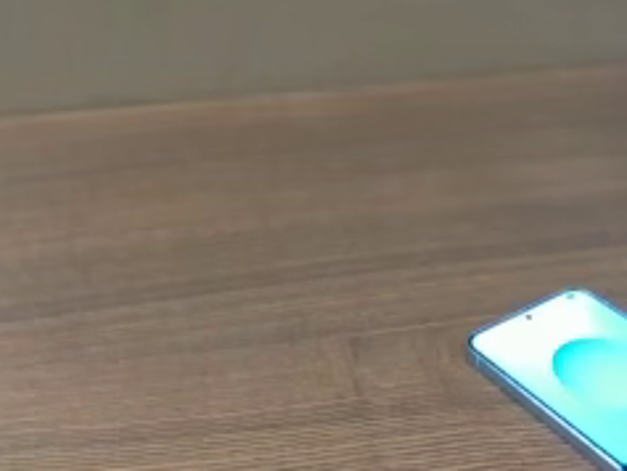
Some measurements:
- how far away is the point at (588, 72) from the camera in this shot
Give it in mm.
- Around 650 millimetres.
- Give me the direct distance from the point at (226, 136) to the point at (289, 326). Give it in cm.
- 20.7 centimetres or so.
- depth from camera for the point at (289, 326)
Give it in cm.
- Roughly 40.0 centimetres from the viewpoint.
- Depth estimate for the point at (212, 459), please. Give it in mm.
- Looks like 330 millimetres.
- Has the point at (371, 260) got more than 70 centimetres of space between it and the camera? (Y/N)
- N.
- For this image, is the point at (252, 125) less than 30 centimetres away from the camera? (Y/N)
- N.
